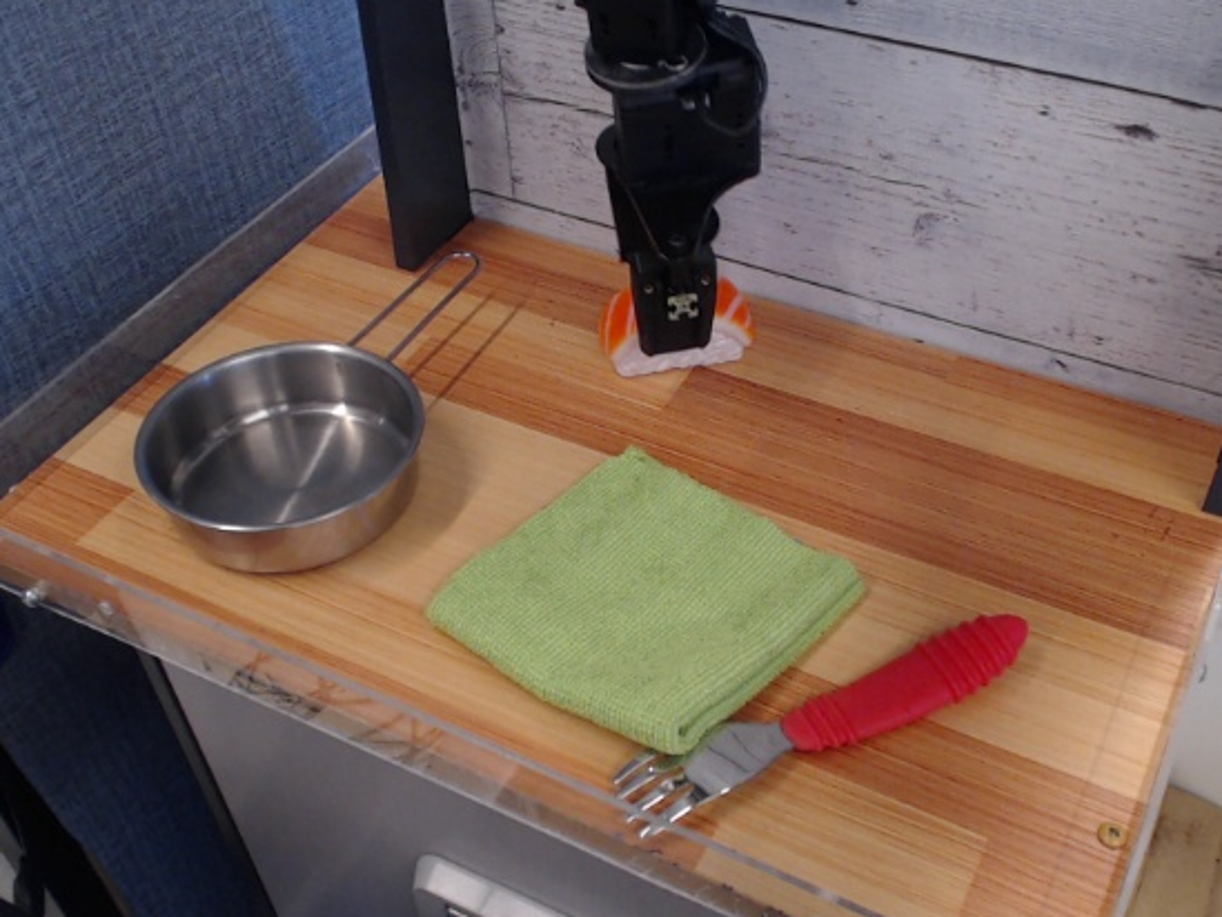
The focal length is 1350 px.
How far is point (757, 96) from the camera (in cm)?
44.4
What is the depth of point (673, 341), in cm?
50.0
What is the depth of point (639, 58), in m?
0.427
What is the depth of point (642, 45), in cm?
42.2
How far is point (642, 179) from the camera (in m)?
0.460
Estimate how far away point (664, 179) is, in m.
0.462
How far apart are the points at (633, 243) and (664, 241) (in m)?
0.093
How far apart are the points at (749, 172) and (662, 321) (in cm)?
6.2
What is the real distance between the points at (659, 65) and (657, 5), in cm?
2.1
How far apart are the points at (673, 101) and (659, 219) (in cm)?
3.8
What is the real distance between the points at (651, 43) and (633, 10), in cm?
1.2
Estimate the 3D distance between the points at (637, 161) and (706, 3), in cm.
5.9
